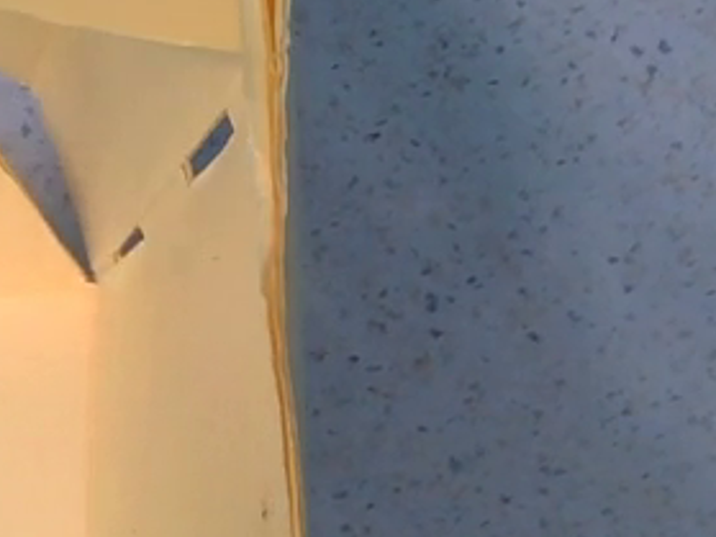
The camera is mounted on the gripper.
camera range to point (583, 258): 0.268 metres.
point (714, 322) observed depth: 0.275 metres.
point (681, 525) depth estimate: 0.257 metres.
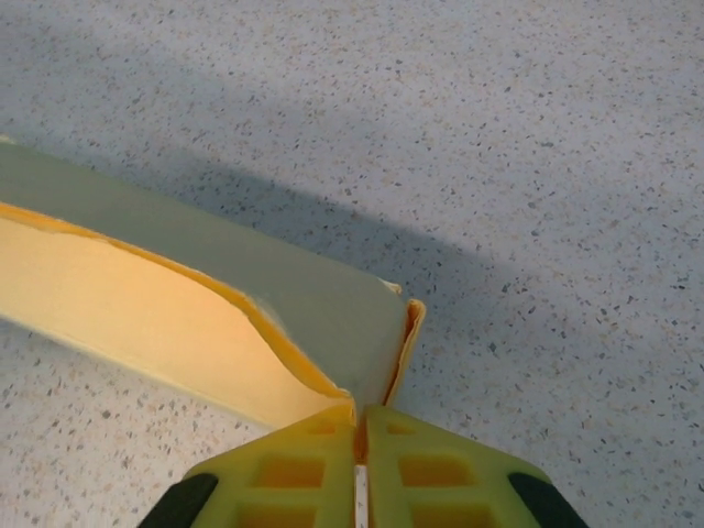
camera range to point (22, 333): 0.212 metres.
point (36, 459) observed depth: 0.188 metres.
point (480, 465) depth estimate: 0.066 metres.
